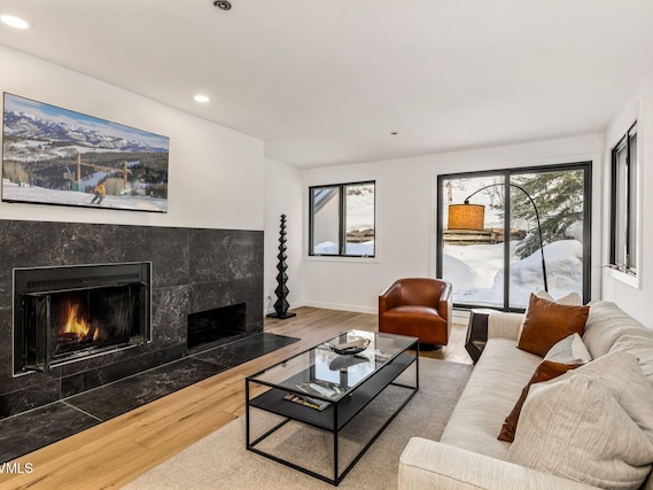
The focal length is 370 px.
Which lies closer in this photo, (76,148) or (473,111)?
(76,148)

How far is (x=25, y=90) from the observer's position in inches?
103

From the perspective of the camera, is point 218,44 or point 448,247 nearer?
point 218,44

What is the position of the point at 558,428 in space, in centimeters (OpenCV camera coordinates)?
(65, 51, 106)

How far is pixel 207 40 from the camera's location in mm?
2458

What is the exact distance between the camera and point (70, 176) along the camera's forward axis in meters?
2.80

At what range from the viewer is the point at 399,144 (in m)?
5.06

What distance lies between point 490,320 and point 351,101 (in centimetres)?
234

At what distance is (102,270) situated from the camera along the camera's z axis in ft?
10.1

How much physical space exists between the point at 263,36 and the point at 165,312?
2.60 meters

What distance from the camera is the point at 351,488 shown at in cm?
182

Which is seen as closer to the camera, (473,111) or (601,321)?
(601,321)

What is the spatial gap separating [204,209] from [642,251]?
12.6ft

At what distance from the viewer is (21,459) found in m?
2.01

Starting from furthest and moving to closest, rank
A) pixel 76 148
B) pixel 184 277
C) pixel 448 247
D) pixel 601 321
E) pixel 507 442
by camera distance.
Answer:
pixel 448 247 > pixel 184 277 > pixel 76 148 > pixel 601 321 > pixel 507 442

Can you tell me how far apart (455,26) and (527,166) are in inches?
133

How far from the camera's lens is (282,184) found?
6238mm

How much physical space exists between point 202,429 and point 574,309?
2632mm

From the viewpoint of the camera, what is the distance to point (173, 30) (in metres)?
2.34

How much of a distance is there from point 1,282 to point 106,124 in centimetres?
143

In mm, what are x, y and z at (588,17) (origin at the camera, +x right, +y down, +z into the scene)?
(1532, -1332, 2230)

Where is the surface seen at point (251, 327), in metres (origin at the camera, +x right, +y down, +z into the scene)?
(-0.93, 1.03, 4.65)

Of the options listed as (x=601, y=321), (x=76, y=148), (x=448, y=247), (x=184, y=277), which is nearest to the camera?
(x=601, y=321)
